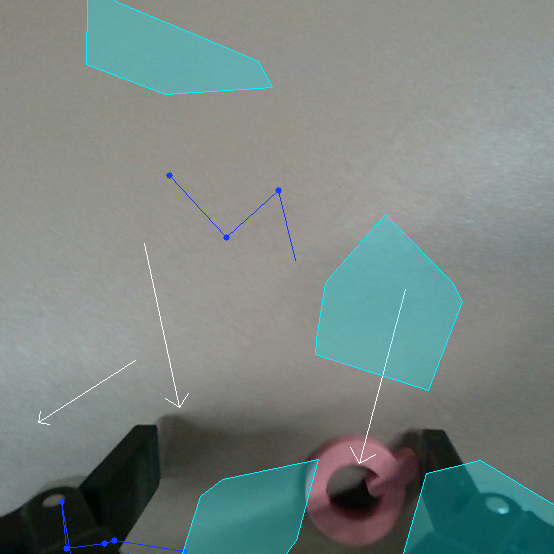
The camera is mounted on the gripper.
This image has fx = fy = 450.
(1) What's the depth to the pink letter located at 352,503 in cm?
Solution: It's about 14.8 cm away.
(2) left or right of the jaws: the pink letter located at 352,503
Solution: The answer is right.
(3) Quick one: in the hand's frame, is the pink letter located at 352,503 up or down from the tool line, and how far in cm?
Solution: I'd say 1.0 cm down.
